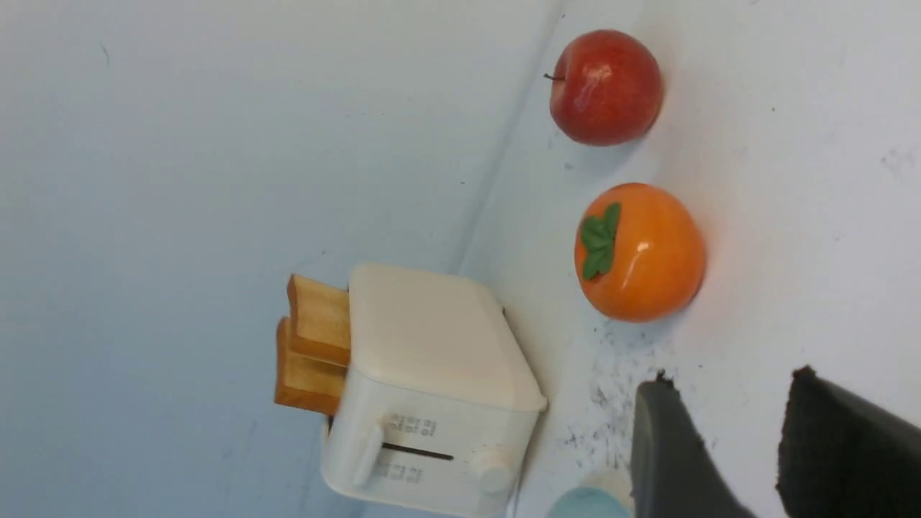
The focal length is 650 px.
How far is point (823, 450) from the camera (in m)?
0.095
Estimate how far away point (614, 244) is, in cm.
37.7
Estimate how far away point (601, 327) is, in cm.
49.2
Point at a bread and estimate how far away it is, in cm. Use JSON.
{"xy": [313, 345], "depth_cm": 51.9}
